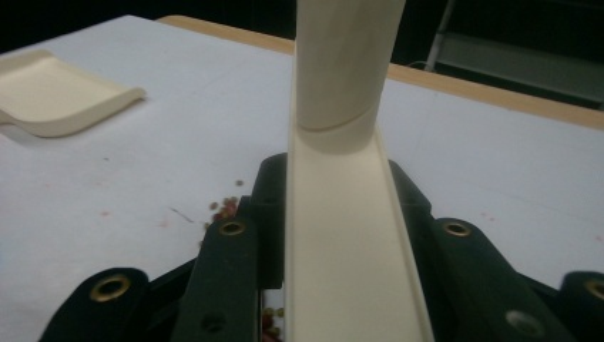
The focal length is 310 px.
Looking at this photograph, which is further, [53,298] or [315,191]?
[53,298]

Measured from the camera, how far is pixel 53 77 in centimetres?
35.1

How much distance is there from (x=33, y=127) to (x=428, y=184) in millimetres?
335

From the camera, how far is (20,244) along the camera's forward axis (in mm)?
194

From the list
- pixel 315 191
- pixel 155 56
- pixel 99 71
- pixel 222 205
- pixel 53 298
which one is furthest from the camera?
pixel 155 56

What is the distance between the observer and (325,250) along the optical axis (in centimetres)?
7.3

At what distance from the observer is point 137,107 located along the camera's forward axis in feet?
1.04

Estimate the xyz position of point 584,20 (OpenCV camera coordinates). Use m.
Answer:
(1.122, -0.594, 1.223)

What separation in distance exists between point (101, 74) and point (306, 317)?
0.41 metres

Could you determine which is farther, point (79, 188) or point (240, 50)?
point (240, 50)

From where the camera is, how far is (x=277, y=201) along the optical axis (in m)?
0.08

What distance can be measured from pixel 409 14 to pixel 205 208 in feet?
5.33

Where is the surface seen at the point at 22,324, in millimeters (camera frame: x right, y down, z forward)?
(-145, 79, 160)

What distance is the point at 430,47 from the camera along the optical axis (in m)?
1.52

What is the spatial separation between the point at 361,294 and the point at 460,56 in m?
1.71

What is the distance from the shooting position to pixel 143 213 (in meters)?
0.22

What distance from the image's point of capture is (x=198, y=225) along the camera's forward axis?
21.1cm
